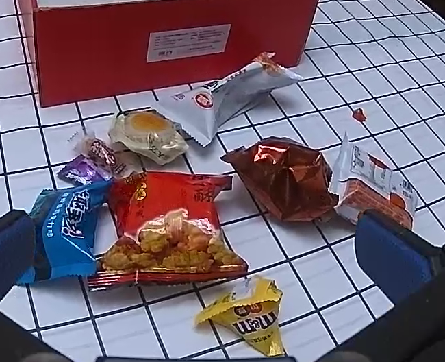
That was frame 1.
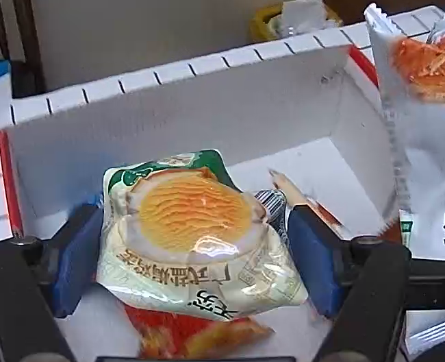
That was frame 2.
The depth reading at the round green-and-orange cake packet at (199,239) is 5.1 inches.
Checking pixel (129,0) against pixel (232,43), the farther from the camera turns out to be pixel (232,43).
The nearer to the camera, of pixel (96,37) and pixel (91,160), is pixel (91,160).
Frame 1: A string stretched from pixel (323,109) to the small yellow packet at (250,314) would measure 10.1 inches.
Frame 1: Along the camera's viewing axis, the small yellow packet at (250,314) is 12.7 inches out.
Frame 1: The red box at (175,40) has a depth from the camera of 17.4 inches.
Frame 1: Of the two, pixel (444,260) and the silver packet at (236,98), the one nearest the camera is pixel (444,260).
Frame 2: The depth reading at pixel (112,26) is 47.1 inches.
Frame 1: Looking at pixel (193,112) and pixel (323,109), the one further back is pixel (323,109).
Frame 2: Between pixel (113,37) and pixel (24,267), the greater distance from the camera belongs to pixel (113,37).
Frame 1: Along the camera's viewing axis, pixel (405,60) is 23.3 inches out.
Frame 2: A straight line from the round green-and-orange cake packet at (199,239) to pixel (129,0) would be 45.2 inches long.
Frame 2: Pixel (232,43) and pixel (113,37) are 14.2 inches apart.
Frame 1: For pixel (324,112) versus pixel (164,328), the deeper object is pixel (324,112).
